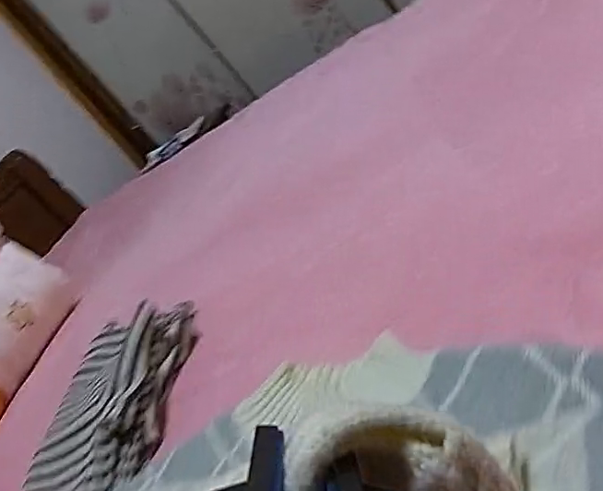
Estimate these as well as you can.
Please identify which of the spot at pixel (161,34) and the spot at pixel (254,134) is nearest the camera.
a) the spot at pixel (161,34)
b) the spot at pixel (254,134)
b
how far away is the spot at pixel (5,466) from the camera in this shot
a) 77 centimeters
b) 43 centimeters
a
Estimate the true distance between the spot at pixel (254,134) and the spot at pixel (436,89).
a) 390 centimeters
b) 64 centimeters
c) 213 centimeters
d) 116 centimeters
b
